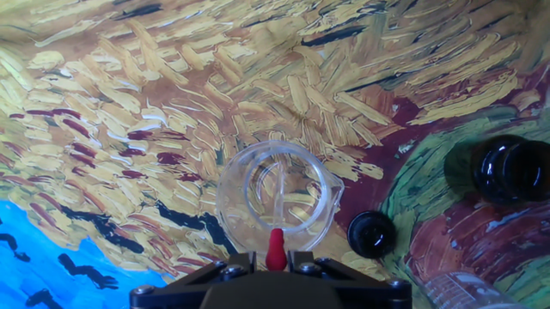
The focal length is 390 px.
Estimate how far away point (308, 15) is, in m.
0.39
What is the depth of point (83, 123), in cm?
40.1
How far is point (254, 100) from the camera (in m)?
0.39
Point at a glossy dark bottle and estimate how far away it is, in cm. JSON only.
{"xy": [497, 166], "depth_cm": 27.6}
